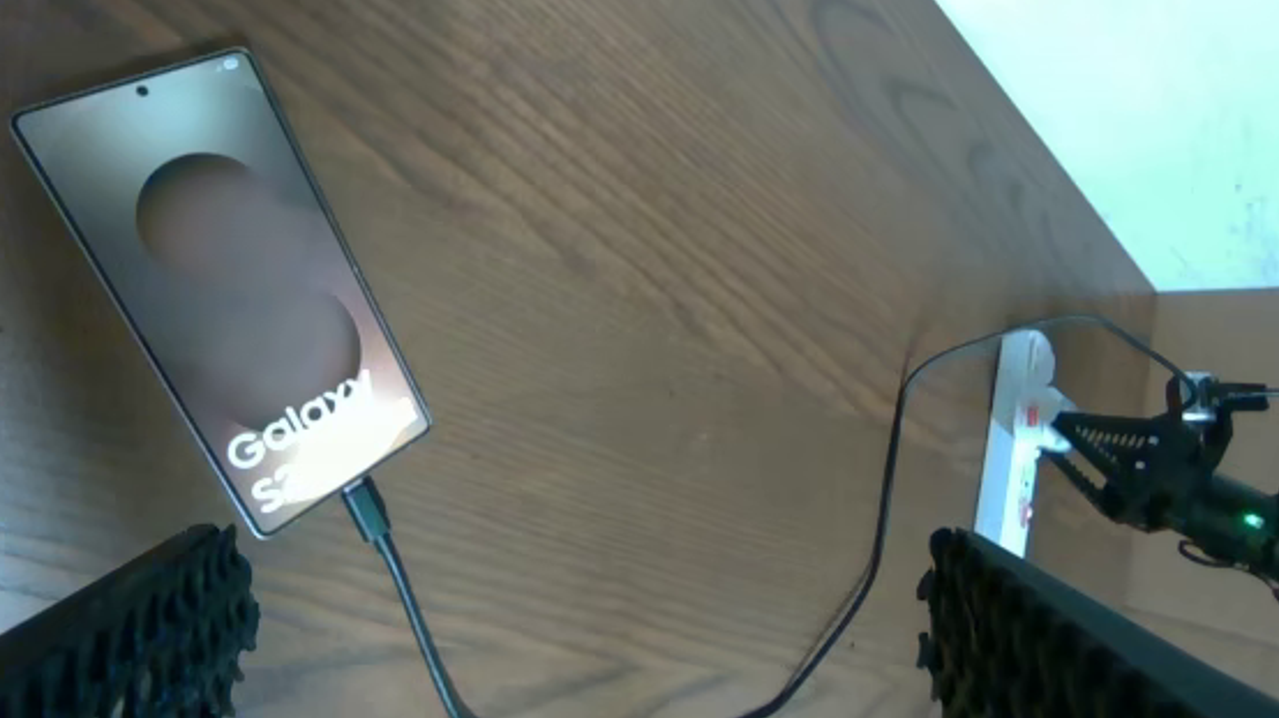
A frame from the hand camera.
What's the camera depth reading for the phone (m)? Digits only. 0.248
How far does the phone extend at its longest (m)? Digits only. 0.158
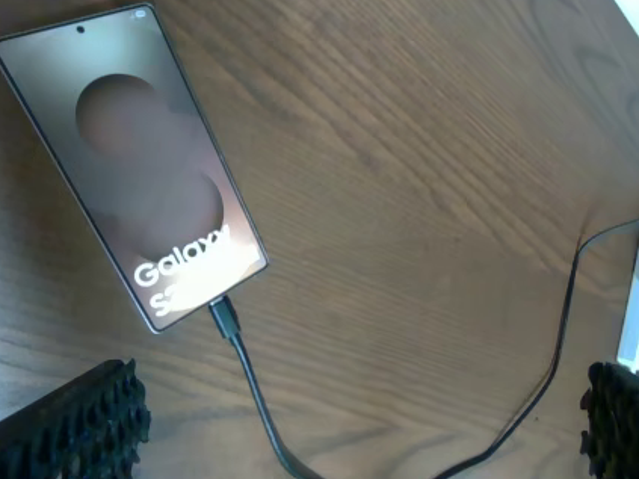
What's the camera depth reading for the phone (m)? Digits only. 0.239
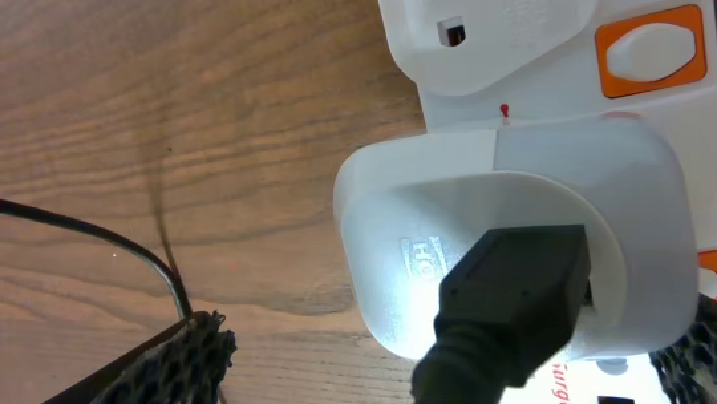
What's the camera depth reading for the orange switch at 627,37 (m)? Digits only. 0.088
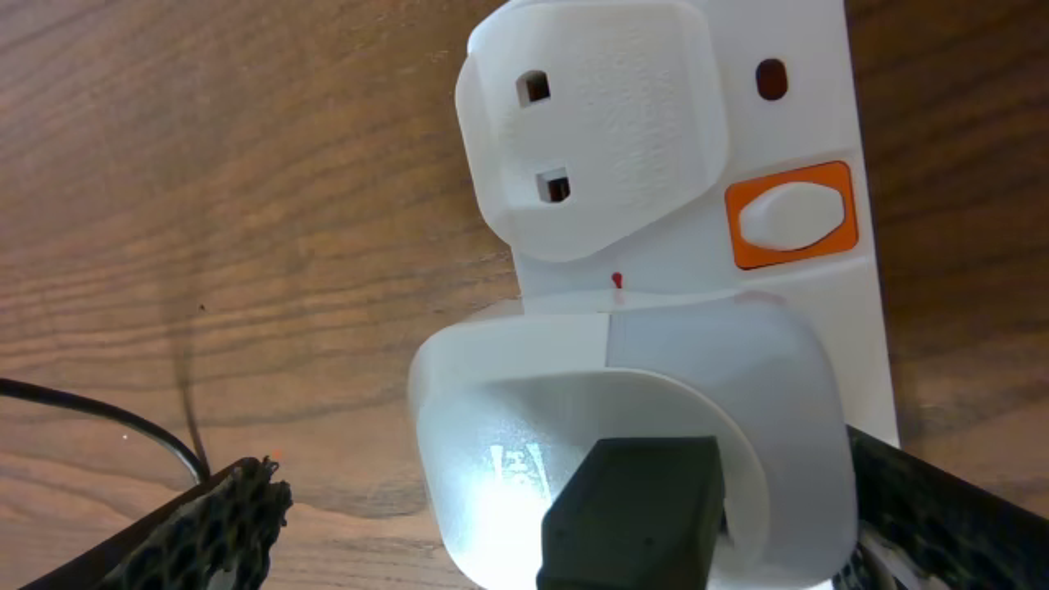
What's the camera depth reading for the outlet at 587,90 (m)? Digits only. 0.095
